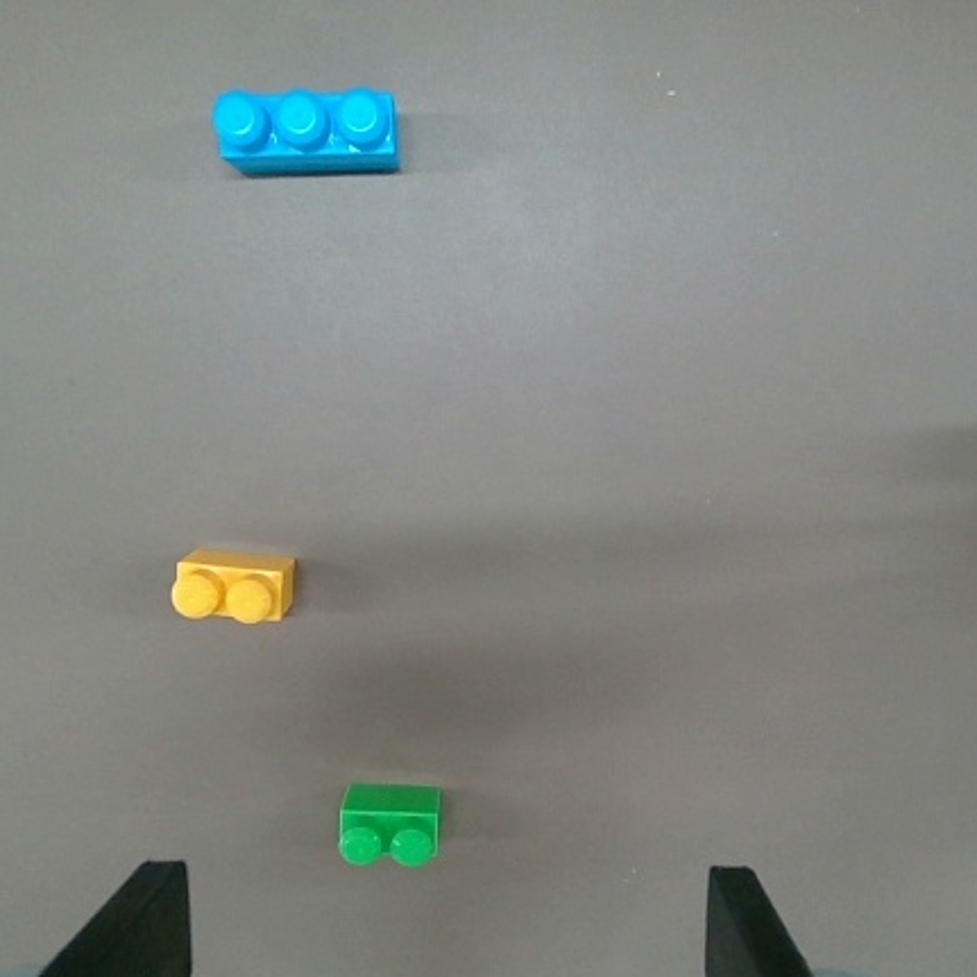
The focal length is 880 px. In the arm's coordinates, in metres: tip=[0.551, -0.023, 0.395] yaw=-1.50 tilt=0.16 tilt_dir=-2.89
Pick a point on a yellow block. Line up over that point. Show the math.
Yellow block: pixel (236, 588)
Where the gripper would land: (472, 499)
Error right in the picture ~ -0.139 m
Error up in the picture ~ -0.040 m
Picture right, in the arm's axes = (cos(yaw), sin(yaw)) = (cos(-1.50), sin(-1.50)) = (0.071, -0.997)
Picture up, in the arm's axes = (-sin(yaw), cos(yaw)) = (0.997, 0.071)
Move = error right * picture right + error up * picture up = -0.139 * (0.071, -0.997) + (-0.040) * (0.997, 0.071) = (-0.050, 0.136) m
Goal = tip + move = (0.551, -0.023) + (-0.050, 0.136) = (0.501, 0.113) m
Length of the move = sqrt((-0.050)**2 + 0.136**2) = 0.145 m
Lined up already (within 0.02 m)? 0.145 >= 0.02, so no
